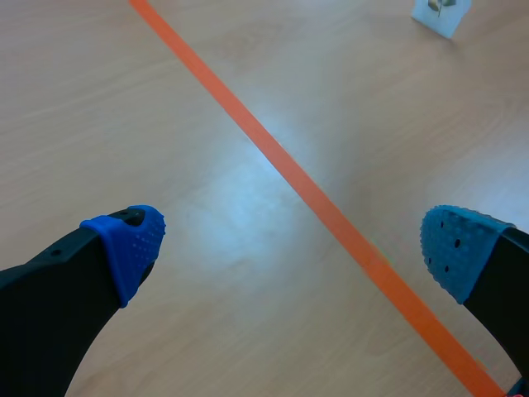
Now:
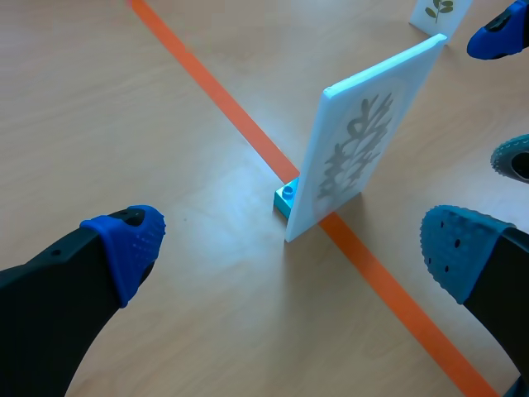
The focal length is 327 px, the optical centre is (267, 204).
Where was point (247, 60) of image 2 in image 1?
[248, 57]
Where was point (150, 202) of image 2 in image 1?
[150, 201]
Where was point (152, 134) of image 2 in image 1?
[153, 132]
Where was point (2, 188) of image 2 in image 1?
[3, 187]
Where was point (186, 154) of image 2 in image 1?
[187, 151]
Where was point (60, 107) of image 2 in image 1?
[61, 105]
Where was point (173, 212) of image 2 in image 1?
[174, 210]
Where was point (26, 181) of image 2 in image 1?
[28, 180]
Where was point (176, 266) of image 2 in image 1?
[178, 264]
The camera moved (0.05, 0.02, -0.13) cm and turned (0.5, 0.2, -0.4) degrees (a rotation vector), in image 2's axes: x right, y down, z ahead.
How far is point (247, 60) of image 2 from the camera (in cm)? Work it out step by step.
In image 1: (248, 57)
Lens distortion: small
Without the rotation = (248, 57) rotated by (-0.5, -0.2, 0.4) degrees = (248, 60)
Shift in x = 248 - 247 = 1 px, too small to triangulate
Depth by eye ≈ 35.2 cm
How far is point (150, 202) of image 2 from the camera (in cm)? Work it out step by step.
In image 1: (150, 201)
Lens distortion: small
Without the rotation = (150, 201) rotated by (-0.5, -0.2, 0.4) degrees = (149, 203)
Shift in x = 149 - 150 = -1 px, too small to triangulate
Depth by eye ≈ 26.9 cm
